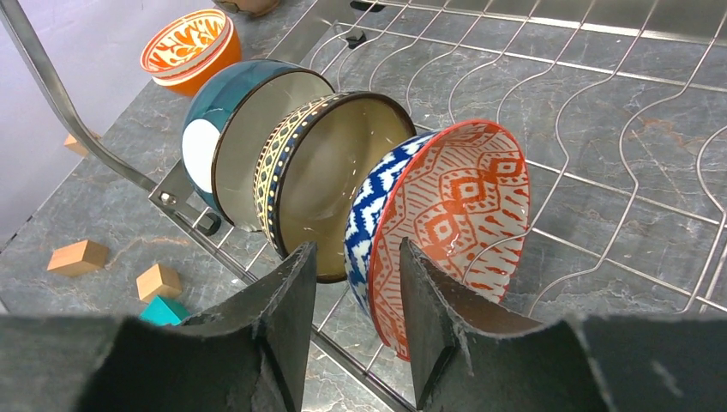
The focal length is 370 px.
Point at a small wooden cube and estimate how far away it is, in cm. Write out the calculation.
Location: (76, 259)
Edge pixels: (73, 243), (82, 273)
Span in pixels = √((82 - 73)² + (273 - 243)²) = 31 px
Real span ≈ 3.3 cm
Depth = focal length · real span / span in pixels = 370 · 3.3 / 31 = 39.4 cm
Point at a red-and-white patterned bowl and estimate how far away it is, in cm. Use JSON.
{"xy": [458, 203], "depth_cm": 21.4}
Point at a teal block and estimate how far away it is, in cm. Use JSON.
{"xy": [165, 312], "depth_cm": 30.3}
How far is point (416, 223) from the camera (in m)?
0.211
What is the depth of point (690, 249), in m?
0.219
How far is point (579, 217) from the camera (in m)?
0.249
